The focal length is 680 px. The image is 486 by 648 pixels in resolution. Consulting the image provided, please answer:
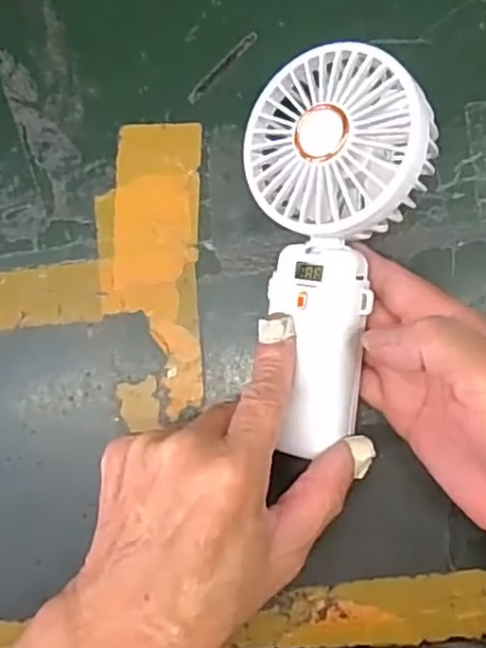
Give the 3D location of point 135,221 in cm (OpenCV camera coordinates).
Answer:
(-5.6, -5.6, 35.9)

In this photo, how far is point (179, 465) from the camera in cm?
25.8

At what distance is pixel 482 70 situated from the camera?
336 millimetres

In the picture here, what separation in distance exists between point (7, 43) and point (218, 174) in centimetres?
14.1

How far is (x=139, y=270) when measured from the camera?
358 millimetres

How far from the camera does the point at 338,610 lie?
1.113ft

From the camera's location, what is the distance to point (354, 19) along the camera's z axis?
1.132ft

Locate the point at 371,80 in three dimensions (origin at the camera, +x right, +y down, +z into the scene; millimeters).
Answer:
(57, -108, 284)

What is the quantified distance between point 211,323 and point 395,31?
18.3 cm

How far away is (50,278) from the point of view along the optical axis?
1.189ft

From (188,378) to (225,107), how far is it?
14.4cm

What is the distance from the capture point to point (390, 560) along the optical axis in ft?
1.106

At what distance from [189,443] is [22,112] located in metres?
0.217

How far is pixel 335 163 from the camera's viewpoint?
29.1cm

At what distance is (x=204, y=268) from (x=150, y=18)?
0.143m

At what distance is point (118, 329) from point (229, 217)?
82 mm

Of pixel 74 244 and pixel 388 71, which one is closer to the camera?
pixel 388 71

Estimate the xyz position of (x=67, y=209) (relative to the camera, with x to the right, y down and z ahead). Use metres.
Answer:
(-0.092, -0.063, 0.364)

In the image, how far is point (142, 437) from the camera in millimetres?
274
